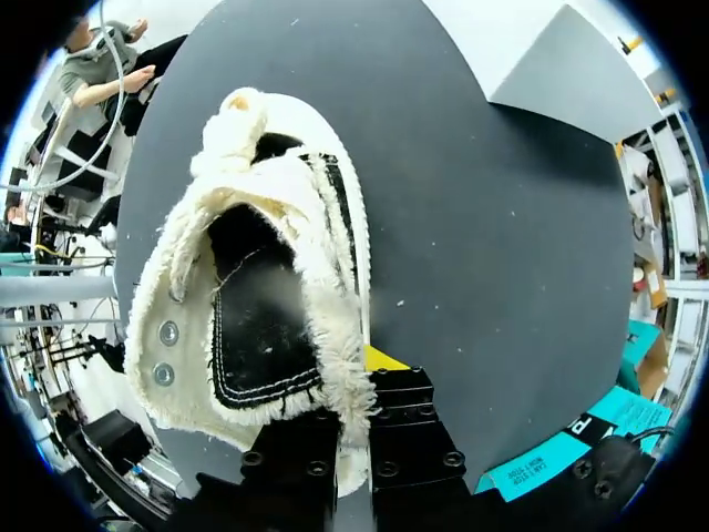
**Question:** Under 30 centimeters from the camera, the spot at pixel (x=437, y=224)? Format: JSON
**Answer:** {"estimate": true}

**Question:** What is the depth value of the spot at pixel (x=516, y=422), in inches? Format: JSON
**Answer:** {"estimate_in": 6.0}

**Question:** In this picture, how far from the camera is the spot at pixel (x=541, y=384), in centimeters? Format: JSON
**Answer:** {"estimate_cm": 15.3}

